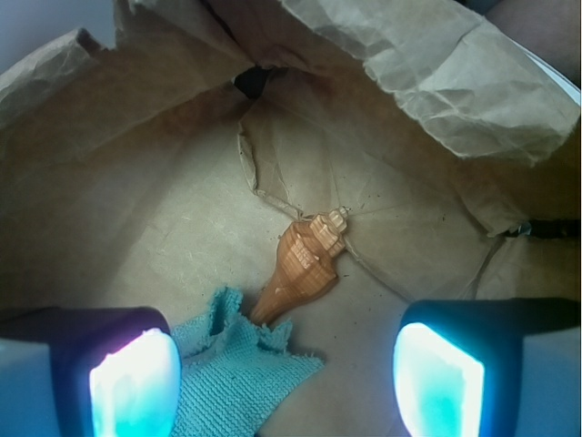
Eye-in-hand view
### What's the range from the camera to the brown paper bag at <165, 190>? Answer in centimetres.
Approx. 16.0 centimetres.

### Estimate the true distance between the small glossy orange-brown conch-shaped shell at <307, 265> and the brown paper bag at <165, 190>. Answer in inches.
Approx. 3.4 inches.

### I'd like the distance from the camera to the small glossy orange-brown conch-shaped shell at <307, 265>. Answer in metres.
Approx. 0.131 metres.

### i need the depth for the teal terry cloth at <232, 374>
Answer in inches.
Approx. 5.5 inches.

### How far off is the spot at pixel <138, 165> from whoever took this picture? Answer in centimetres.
Approx. 15.1 centimetres.

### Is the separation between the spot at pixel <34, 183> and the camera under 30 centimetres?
Yes.

